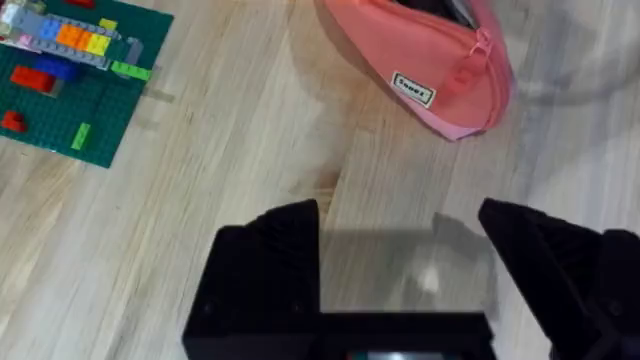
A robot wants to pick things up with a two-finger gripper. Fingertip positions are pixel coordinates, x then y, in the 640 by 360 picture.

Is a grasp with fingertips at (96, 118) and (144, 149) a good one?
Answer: No

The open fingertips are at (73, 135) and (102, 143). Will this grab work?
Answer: Yes

